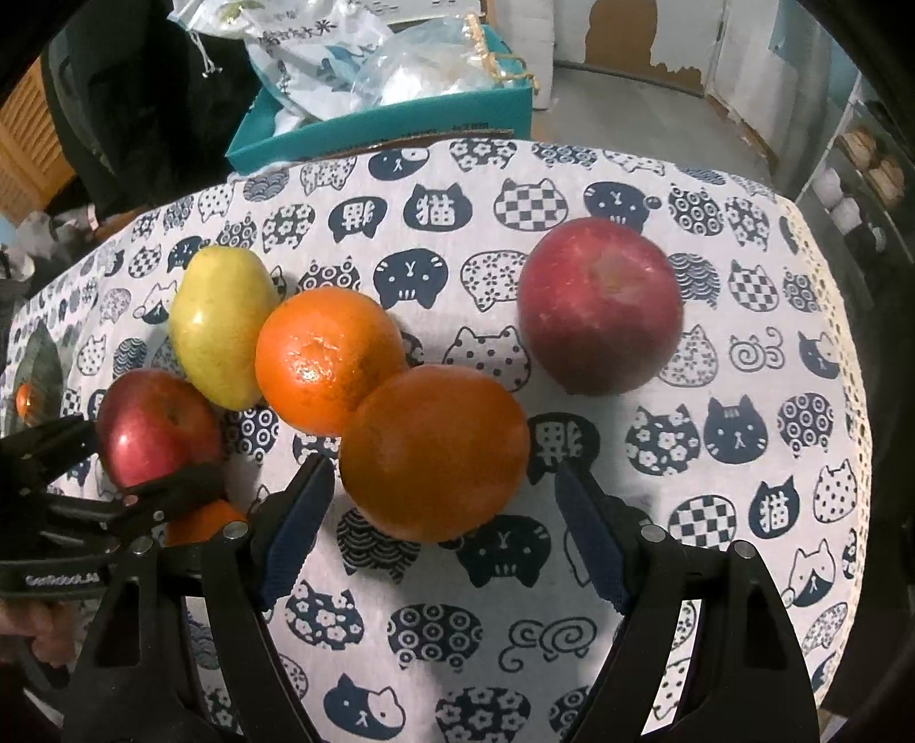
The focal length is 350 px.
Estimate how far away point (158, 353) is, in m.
0.19
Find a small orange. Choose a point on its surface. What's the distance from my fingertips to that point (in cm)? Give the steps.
Where the fingertips would meet: at (445, 467), depth: about 12.9 cm
Small orange: at (436, 447), depth: about 9.8 cm
Ahead = object depth - fingertip depth = 9.8 - 12.9 = -3.1 cm
Right of the fingertips: about -0.3 cm
Down from the fingertips: about -1.5 cm
Distance = sqrt(ahead^2 + right^2 + down^2) = sqrt((-3.1)^2 + (-0.3)^2 + (-1.5)^2) = 3.5 cm
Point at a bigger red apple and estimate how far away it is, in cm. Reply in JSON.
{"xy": [154, 427], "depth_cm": 11.0}
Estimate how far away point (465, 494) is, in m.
0.10
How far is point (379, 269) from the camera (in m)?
0.19
